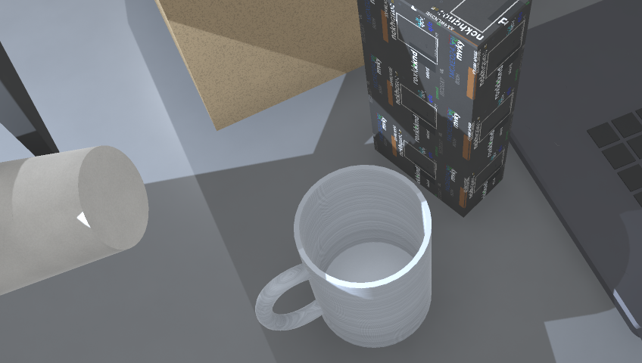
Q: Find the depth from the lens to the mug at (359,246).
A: Estimated at 502 millimeters.
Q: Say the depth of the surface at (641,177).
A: 491 millimeters from the camera.
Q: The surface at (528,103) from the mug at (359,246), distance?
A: It comes to 162 millimeters.
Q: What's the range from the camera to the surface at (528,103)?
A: Estimated at 533 millimeters.
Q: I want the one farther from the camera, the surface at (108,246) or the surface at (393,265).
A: The surface at (393,265) is deeper.
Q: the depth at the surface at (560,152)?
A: The depth is 510 millimeters.
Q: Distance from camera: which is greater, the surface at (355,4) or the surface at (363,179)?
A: The more distant is the surface at (355,4).
